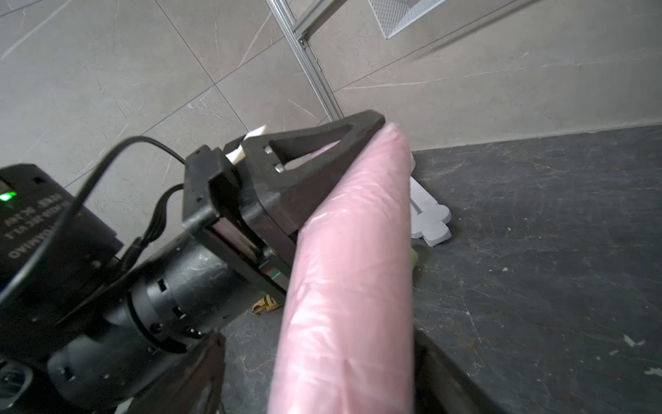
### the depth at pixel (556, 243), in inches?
11.8 inches

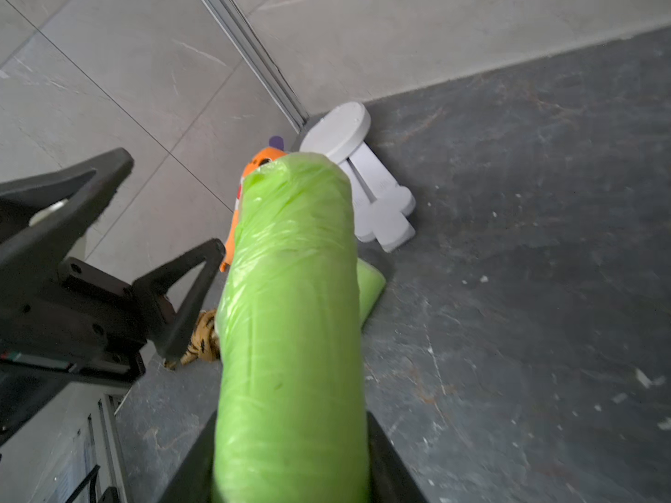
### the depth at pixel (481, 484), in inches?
8.9 inches

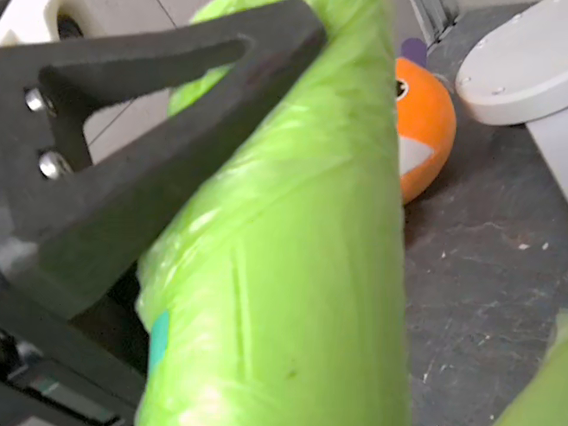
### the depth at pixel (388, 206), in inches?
4.7 inches

